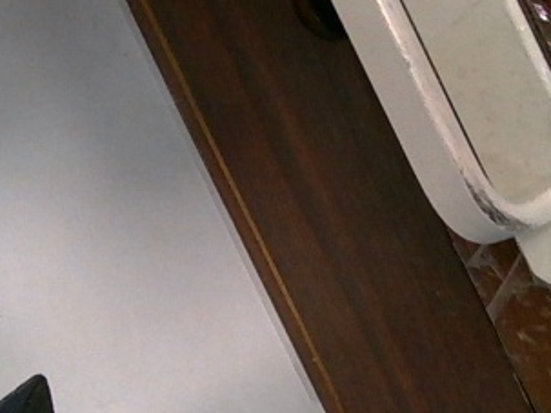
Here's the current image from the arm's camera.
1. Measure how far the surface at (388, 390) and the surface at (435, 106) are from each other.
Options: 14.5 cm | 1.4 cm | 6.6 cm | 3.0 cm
14.5 cm
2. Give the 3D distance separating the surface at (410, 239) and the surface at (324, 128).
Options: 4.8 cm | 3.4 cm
4.8 cm
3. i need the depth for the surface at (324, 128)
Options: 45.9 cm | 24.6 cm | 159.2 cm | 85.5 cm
24.6 cm
